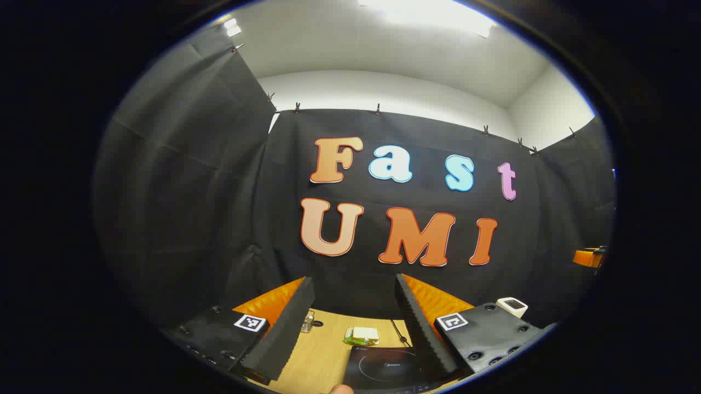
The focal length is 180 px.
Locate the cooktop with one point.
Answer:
[386, 368]

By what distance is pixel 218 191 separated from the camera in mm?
586

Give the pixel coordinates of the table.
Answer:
(323, 355)

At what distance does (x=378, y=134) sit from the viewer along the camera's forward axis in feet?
3.068

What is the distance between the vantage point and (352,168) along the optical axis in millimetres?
888

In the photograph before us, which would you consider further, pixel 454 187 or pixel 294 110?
pixel 294 110

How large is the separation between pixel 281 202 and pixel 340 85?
229.2cm

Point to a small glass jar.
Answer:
[308,322]

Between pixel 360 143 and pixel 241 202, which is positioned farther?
pixel 360 143

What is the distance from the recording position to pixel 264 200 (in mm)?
830

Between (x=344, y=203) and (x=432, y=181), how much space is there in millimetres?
465

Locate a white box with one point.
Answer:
(512,306)

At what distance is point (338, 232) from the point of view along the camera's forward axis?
0.815 m

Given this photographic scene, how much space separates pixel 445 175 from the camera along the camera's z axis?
82.1 centimetres

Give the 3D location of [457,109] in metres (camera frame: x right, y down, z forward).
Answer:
(1.525, -1.442, 1.873)

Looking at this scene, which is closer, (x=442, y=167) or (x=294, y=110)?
(x=442, y=167)

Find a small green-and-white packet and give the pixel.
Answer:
(362, 335)

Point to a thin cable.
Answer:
[401,337]

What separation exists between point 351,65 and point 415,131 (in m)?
2.393

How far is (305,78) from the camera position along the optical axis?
2.248 meters

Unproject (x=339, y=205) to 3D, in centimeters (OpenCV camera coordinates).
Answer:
(-5.4, 4.2, 84.1)

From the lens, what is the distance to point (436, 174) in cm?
82.8

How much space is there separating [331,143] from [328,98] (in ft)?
5.343
